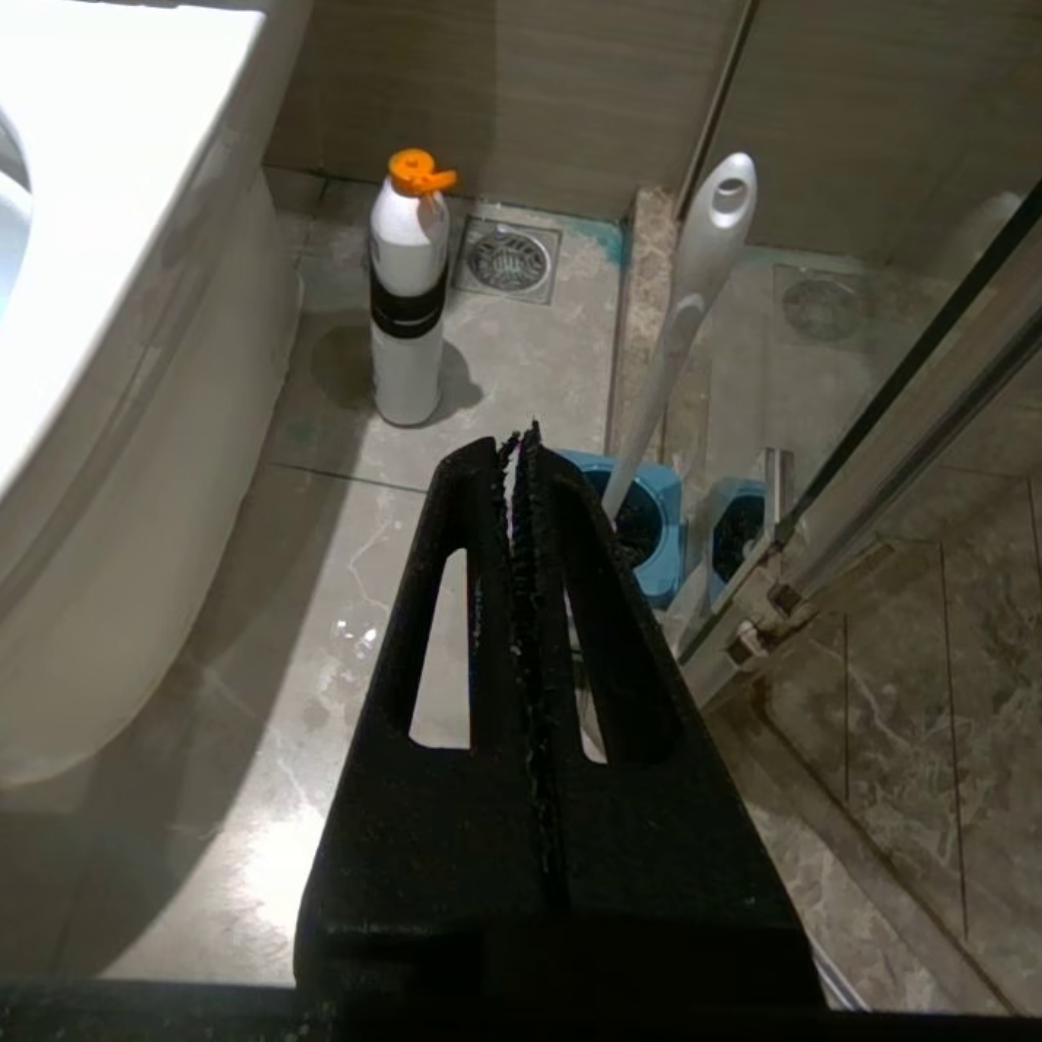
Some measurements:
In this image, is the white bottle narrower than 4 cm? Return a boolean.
false
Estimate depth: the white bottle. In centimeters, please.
65.9 cm
